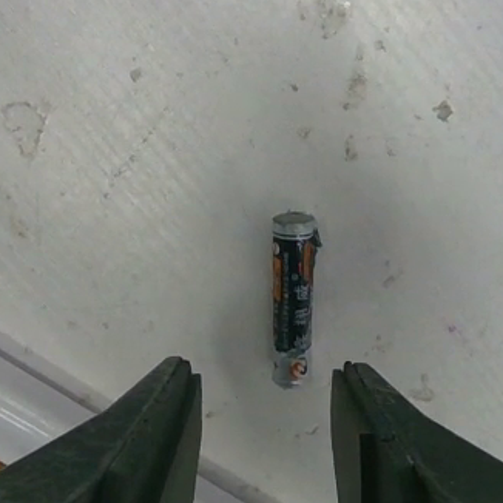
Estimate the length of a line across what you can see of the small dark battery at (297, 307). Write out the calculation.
Physical size ≈ 4.3 cm
Endpoints: (297, 212), (297, 384)
Size in the image = 384 - 212 = 172 px
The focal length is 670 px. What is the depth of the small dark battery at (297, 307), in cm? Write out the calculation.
Distance = focal length × physical size / size in the image = 670 × 4.3 / 172 = 16.8 cm
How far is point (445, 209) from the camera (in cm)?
15.8
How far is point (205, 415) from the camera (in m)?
0.179
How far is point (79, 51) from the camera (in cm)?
14.8
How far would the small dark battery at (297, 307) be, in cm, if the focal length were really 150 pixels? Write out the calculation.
Distance = focal length × physical size / size in the image = 150 × 4.3 / 172 = 3.8 cm
